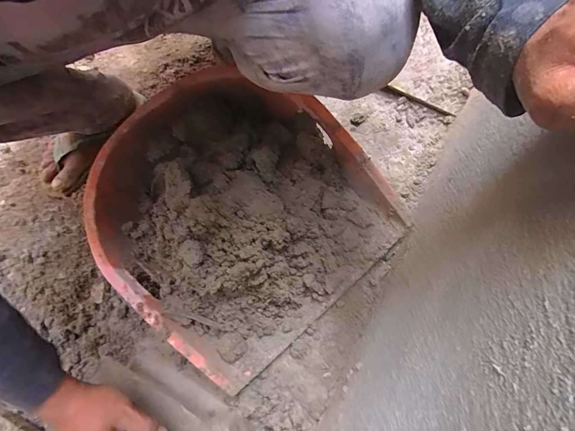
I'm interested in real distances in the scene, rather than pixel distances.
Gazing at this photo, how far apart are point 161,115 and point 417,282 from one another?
45.0 centimetres

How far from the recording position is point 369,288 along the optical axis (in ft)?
1.741

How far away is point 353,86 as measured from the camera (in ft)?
1.025

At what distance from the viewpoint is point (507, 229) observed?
0.752 ft

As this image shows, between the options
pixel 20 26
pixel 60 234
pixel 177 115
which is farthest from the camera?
pixel 60 234

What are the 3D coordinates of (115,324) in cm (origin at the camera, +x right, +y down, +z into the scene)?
(-28.5, 18.2, 55.5)

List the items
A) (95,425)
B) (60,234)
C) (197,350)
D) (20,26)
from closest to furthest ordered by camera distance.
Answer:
1. (20,26)
2. (95,425)
3. (197,350)
4. (60,234)

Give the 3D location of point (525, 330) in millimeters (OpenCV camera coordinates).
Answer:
(116, 56, 162)

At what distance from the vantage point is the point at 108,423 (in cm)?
37.6

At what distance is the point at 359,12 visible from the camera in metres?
0.258

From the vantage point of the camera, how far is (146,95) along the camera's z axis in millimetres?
739

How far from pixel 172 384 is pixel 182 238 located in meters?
0.239

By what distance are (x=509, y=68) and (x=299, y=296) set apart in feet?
1.325

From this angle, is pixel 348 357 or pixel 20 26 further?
pixel 348 357

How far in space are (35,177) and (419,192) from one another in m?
0.733

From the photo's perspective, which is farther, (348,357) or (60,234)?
(60,234)

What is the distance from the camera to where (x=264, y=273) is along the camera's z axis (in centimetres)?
47.9

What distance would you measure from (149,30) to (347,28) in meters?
0.227

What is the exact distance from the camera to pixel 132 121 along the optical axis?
51.7 cm

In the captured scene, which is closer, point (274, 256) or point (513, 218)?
point (513, 218)

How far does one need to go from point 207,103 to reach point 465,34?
0.396 meters

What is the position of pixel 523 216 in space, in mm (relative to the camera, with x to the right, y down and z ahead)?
(153, 0, 217)

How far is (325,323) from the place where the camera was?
527 mm
